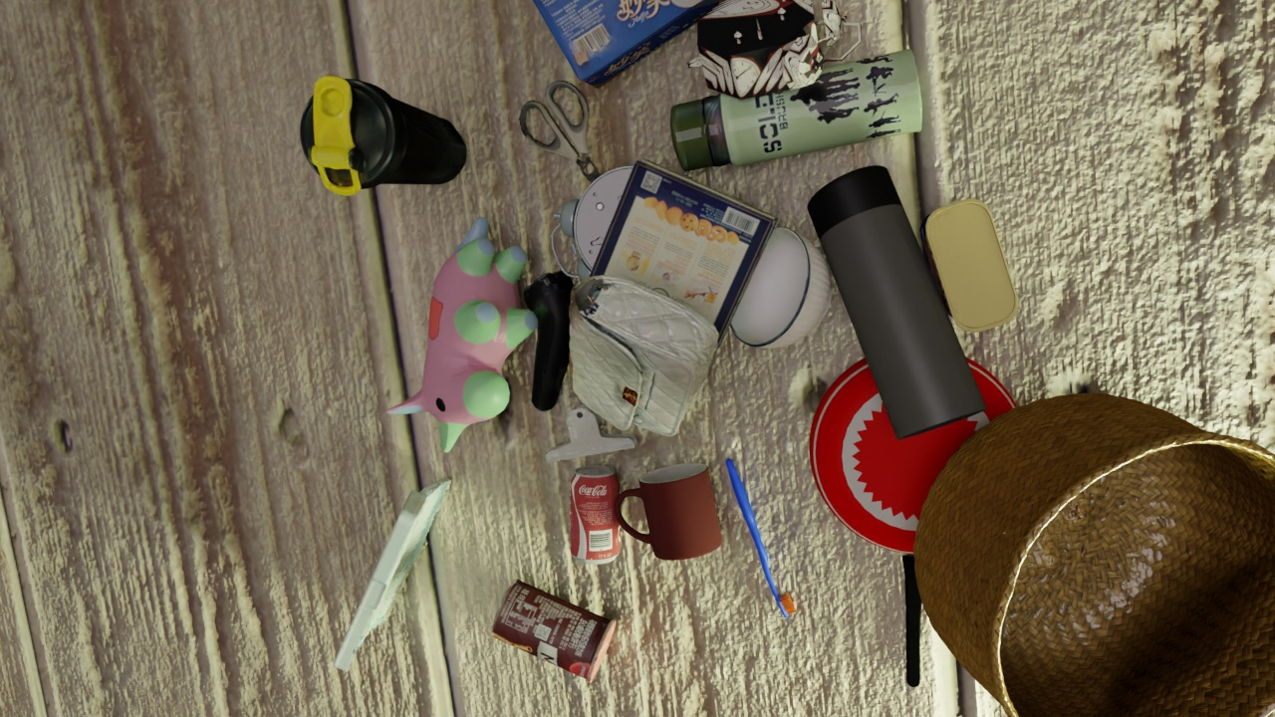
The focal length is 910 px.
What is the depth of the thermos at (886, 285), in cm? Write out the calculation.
Edges: (844, 173), (944, 425)
Physical span across the line of sight ≈ 25.0 cm
Span in pixels = √((944 - 844)² + (425 - 173)²) = 271 px
Distance = focal length · physical span / span in pixels = 910 · 25.0 / 271 = 83.9 cm
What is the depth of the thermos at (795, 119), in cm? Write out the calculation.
Edges: (670, 136), (921, 87)
Physical span across the line of sight ≈ 24.4 cm
Span in pixels = √((921 - 670)² + (136 - 87)²) = 256 px
Distance = focal length · physical span / span in pixels = 910 · 24.4 / 256 = 86.7 cm
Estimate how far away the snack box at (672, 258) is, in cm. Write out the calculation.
Edges: (612, 218), (749, 280)
Physical span across the line of sight ≈ 14.5 cm
Span in pixels = √((749 - 612)² + (280 - 218)²) = 150 px
Distance = focal length · physical span / span in pixels = 910 · 14.5 / 150 = 88.0 cm
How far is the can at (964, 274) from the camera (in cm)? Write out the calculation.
Edges: (950, 203), (990, 329)
Physical span across the line of sight ≈ 12.3 cm
Span in pixels = √((990 - 950)² + (329 - 203)²) = 132 px
Distance = focal length · physical span / span in pixels = 910 · 12.3 / 132 = 84.8 cm
